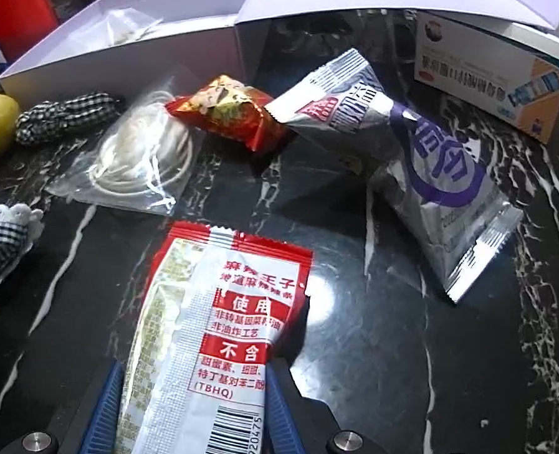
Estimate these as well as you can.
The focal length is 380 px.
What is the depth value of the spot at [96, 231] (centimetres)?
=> 19.5 centimetres.
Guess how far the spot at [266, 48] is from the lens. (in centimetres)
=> 33.3 centimetres.
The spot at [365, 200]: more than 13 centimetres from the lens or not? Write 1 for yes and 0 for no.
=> 1
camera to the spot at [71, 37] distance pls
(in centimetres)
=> 35.5 centimetres.
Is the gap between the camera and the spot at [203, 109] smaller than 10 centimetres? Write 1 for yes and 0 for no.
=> 0
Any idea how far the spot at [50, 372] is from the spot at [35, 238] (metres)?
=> 0.075 metres.
